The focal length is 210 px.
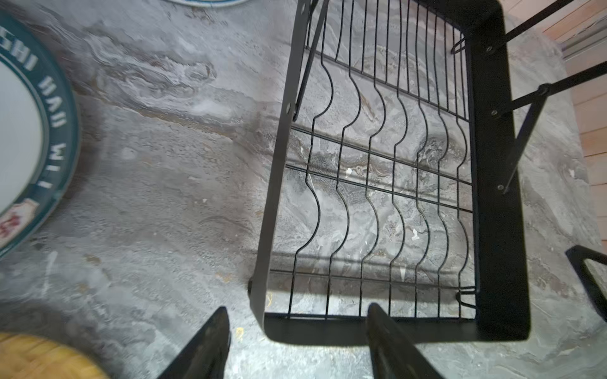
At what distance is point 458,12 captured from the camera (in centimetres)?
31.6

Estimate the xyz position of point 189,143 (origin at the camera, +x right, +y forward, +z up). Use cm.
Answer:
(-10.0, 19.7, 4.6)

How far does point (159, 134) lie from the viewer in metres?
0.189

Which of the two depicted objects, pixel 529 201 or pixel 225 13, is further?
pixel 529 201

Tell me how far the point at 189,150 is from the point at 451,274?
34.8 centimetres

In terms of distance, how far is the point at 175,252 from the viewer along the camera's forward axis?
18.1cm

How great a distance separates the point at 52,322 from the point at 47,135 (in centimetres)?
12.6

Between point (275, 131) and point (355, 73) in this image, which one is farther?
point (355, 73)

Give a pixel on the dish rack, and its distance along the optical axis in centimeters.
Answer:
[499, 196], 26.1 centimeters

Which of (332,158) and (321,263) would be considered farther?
(332,158)

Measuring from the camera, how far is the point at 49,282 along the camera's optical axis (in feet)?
0.498

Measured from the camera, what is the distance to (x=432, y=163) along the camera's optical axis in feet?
0.992

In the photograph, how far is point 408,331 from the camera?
0.196 m

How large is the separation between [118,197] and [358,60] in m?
0.304

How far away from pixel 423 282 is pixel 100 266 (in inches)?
12.98

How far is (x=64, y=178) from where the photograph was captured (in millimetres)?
147

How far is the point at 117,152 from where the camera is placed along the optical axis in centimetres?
17.7

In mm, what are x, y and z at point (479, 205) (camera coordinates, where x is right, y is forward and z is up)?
(239, 278, -12)
